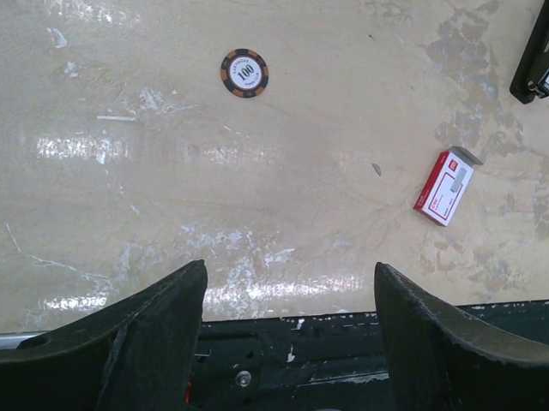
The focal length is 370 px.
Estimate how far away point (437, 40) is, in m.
0.374
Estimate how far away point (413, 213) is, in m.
0.377
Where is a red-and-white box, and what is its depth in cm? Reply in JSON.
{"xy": [445, 186], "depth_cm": 37.1}
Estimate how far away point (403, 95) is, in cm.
36.4
